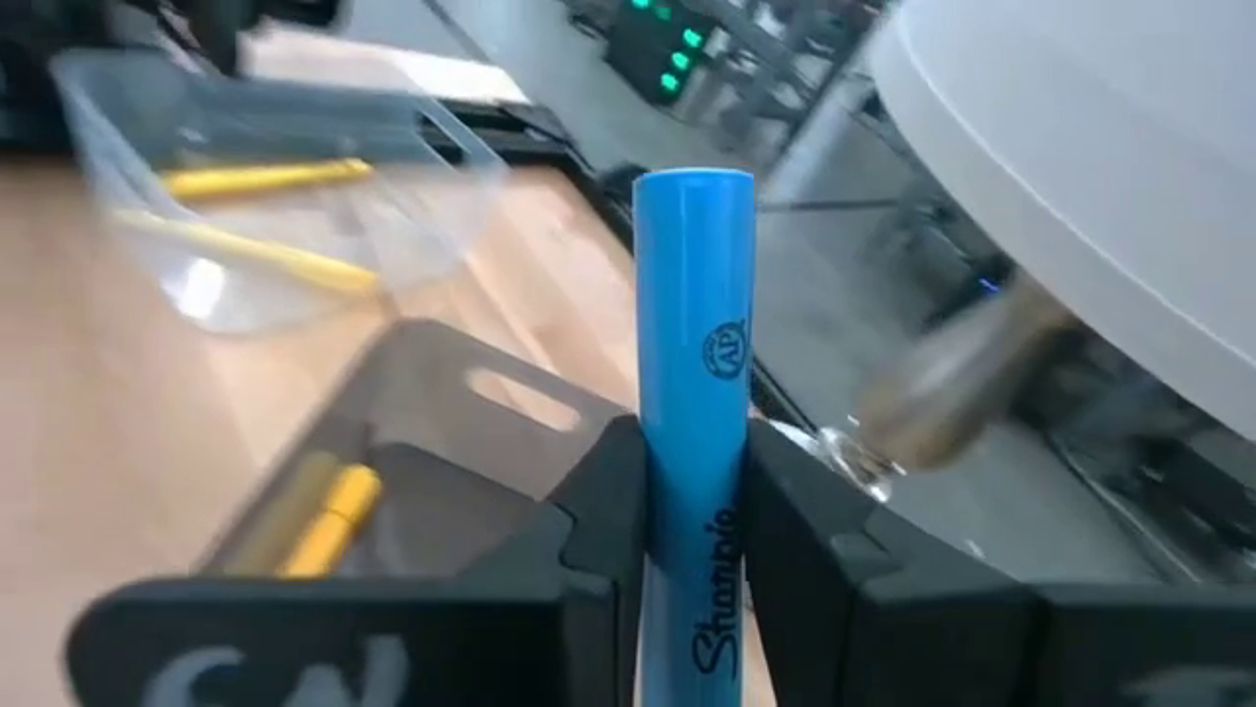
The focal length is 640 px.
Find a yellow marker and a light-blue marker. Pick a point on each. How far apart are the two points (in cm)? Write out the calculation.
Yellow marker: pixel (324, 515), depth ~ 27.4 cm
Light-blue marker: pixel (691, 374), depth ~ 8.9 cm
Offset in the image plane ~ 15.4 cm
Depth offset = 27.4 - 8.9 = 18.5 cm
Total distance = sqrt(offset in the image plane**2 + depth offset**2) = sqrt(15.4**2 + 18.5**2) = 24.1 cm
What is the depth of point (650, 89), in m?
3.211
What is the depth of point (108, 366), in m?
0.295
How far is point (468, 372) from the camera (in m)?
0.306
